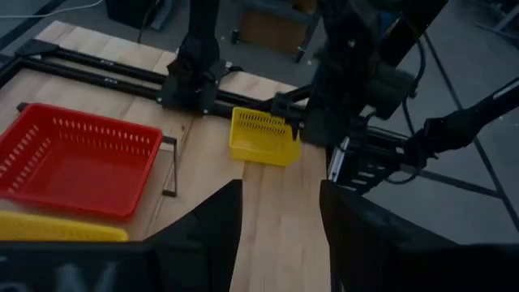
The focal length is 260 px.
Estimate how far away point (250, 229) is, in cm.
50.1
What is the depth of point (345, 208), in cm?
8.2
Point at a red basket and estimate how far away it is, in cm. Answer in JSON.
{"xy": [78, 155], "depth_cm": 34.0}
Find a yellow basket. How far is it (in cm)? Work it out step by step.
Position in the image: (262, 143)
Edge pixels: (230, 132), (299, 142)
Span in pixels = sqrt((299 - 230)**2 + (142 - 132)**2) = 70 px
Actual span ~ 15.9 cm
Depth = focal length * actual span / span in pixels = 260 * 15.9 / 70 = 59.1 cm
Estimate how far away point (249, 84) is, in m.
0.734
